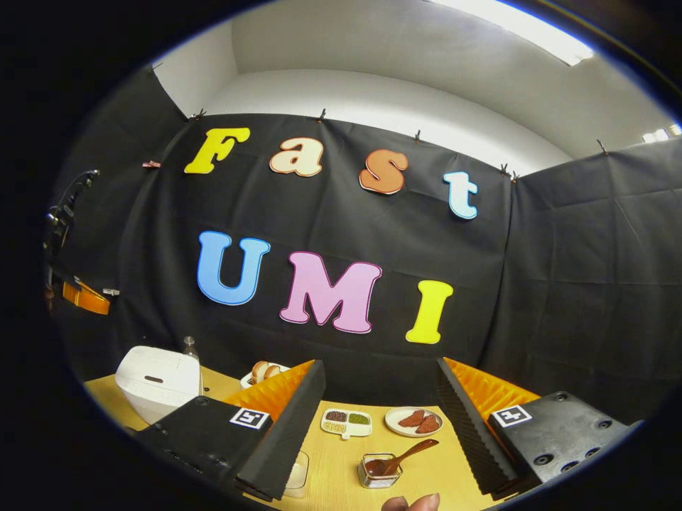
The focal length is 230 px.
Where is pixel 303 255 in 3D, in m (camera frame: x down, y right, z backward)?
(0.001, -0.148, -0.892)

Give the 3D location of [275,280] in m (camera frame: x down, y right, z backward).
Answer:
(0.111, -0.260, -0.875)

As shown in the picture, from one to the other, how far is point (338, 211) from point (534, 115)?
7.203ft

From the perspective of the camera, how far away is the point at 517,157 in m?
1.173

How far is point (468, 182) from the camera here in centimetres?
98.5

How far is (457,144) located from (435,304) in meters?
1.081

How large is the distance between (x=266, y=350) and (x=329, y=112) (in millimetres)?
1423

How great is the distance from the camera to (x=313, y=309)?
85.6cm

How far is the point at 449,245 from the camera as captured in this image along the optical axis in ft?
3.009

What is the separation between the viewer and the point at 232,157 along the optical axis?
36.25 inches

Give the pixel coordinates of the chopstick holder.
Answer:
(379, 470)

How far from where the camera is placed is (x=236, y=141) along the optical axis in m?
0.933

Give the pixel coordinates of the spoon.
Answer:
(414,451)

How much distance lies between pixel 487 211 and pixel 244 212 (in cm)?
116.0

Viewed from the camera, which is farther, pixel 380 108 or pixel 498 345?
pixel 380 108

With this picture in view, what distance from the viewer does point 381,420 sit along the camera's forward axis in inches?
22.23

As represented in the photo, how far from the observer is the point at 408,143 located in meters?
1.021

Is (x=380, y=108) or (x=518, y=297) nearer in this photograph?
(x=518, y=297)

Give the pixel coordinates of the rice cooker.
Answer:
(155,387)

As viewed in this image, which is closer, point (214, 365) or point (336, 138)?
point (214, 365)
